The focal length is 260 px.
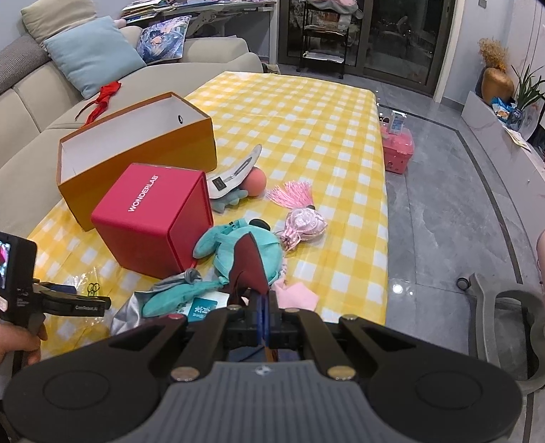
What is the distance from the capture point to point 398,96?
205.7 cm

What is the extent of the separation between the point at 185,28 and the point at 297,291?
5.011 ft

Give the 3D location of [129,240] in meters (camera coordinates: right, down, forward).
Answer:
(-0.174, 0.022, 0.295)

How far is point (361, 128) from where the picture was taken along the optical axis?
67.5 cm

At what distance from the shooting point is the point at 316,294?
0.353 metres

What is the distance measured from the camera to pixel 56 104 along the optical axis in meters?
0.821

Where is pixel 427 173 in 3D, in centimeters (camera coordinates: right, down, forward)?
(83.4, -26.7, 125.8)

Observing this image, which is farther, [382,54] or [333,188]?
[382,54]

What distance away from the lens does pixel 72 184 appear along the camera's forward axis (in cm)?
34.3

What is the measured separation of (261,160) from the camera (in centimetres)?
55.3

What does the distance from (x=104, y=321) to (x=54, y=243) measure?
22.2cm

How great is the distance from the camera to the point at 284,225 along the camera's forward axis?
1.422 ft

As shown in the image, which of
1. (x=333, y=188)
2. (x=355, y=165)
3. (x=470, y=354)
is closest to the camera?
(x=333, y=188)

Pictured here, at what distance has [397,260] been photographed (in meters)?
0.884

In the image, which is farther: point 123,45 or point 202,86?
point 123,45

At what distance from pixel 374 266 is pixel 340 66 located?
2.380 m

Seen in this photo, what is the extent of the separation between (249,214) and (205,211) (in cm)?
8.7
